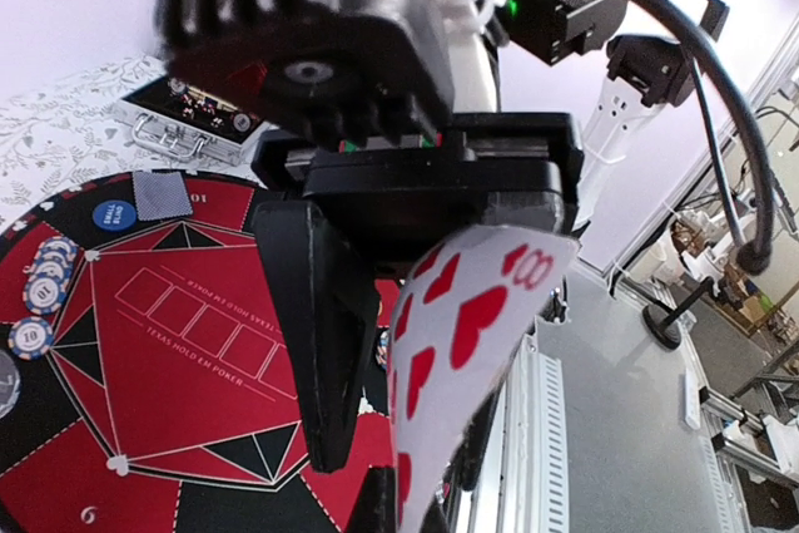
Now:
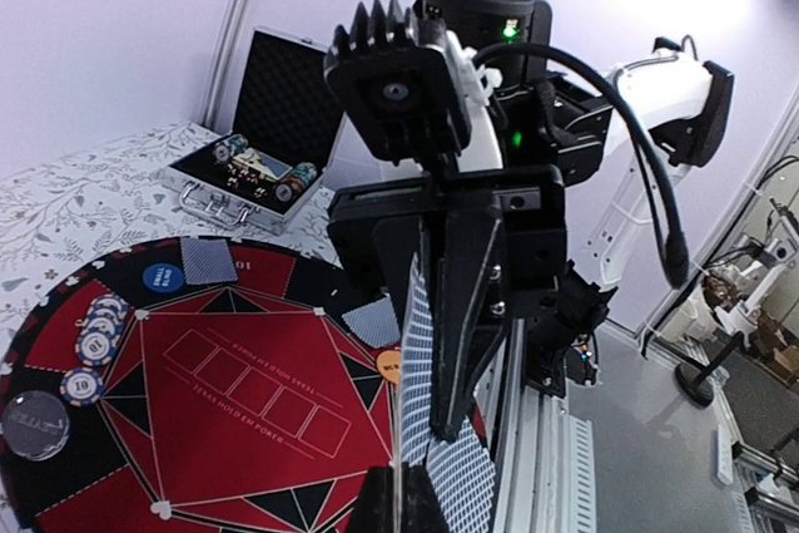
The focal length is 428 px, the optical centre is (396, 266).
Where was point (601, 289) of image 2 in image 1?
[575, 226]
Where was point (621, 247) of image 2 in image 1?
[592, 186]
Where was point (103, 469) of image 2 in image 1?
[55, 426]
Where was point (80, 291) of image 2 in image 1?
[28, 235]
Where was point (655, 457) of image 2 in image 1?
[624, 398]
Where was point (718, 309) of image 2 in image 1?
[685, 253]
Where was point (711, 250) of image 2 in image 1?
[684, 192]
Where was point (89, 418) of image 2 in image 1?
[39, 371]
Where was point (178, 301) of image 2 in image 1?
[130, 239]
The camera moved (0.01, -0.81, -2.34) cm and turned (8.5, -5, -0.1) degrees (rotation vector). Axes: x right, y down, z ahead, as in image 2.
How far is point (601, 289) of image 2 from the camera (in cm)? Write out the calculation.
In image 1: (575, 226)
Lens distortion: too large to triangulate
Depth ≈ 49.8 cm
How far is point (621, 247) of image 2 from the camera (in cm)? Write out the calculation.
In image 1: (592, 186)
Lens distortion: too large to triangulate
Depth ≈ 47.0 cm
